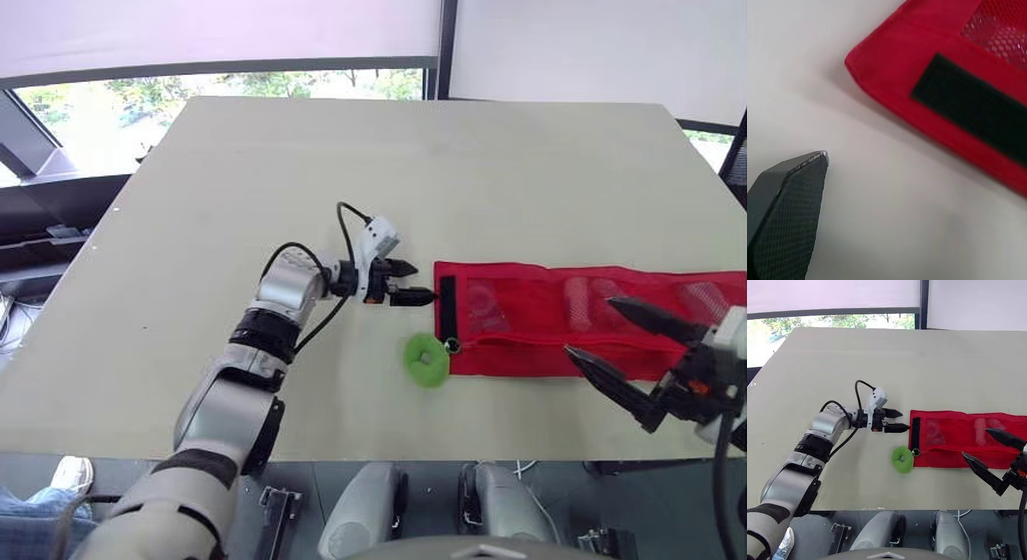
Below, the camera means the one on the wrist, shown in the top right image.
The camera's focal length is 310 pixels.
[request] The spot at [953, 124] is further than the spot at [881, 237] by how much, in inches?
[reply] It's 0.8 inches farther away.
[request] Please report the distance between the lens and the matte black strip at [989, 109]. [inches]
[reply] Close to 4.9 inches.
[request] Which of these is closer to the viewer: the spot at [802, 275] or the spot at [946, 239]?
[reply] The spot at [802, 275] is closest.
[request] Tell me the distance from the viewpoint to the spot at [881, 277]. [inches]
[reply] That's 3.7 inches.
[request] If I'm looking through this camera, how far away is the spot at [832, 239], in inches?
[reply] The camera is 3.8 inches from the spot at [832, 239].
